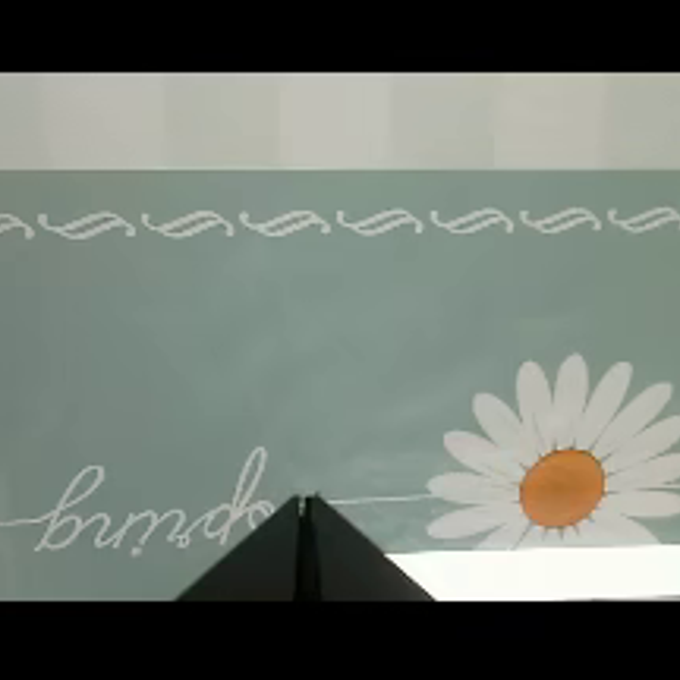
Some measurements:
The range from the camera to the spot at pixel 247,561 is 145 mm.
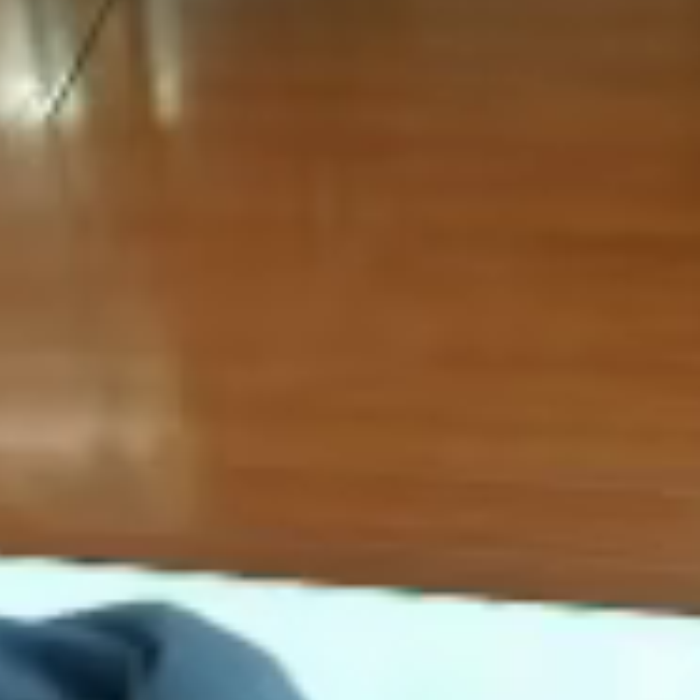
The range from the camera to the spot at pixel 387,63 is 2469 mm.
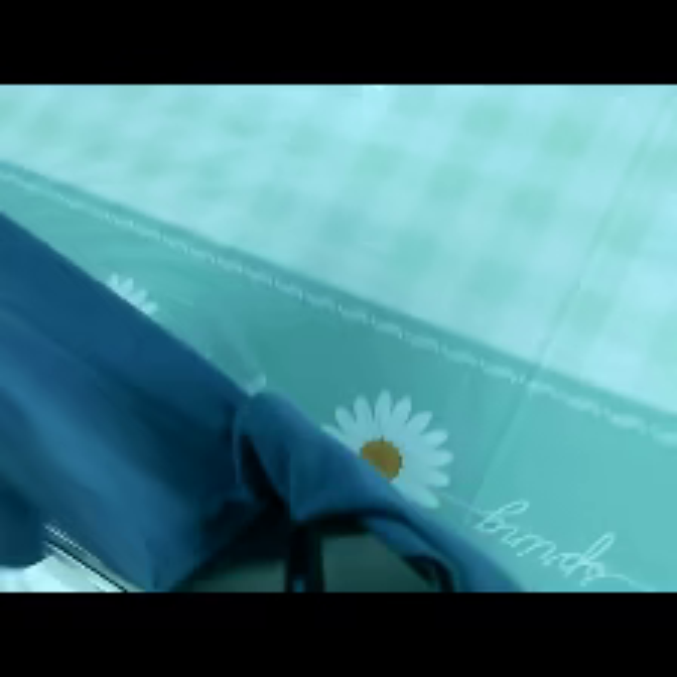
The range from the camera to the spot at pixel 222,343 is 668 mm.
